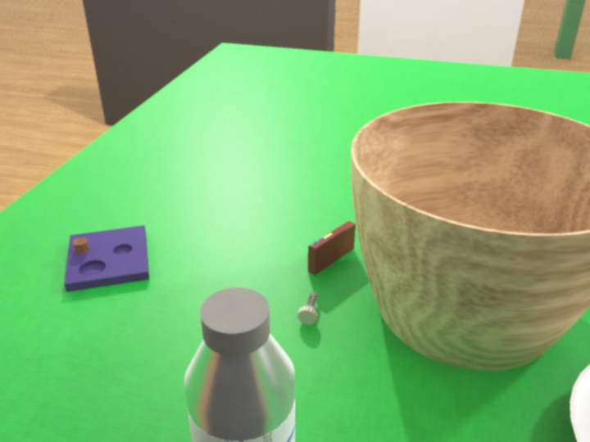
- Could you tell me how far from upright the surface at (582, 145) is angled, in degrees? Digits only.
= 3
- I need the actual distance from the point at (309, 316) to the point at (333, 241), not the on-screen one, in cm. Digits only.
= 7.9
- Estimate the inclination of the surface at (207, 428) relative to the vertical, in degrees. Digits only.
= 0
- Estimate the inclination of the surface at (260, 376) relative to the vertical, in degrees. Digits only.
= 26
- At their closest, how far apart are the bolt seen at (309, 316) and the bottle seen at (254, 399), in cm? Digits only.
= 11.6
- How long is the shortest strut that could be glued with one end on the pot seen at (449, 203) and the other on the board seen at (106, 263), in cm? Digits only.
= 17.7
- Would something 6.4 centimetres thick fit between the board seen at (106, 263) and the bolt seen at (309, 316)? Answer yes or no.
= Yes
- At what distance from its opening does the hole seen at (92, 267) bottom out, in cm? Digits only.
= 0.5
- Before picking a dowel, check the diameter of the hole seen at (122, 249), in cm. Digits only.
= 1.6
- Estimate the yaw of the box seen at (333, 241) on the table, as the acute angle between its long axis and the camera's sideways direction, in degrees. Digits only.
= 47
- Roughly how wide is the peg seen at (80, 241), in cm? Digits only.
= 1.2
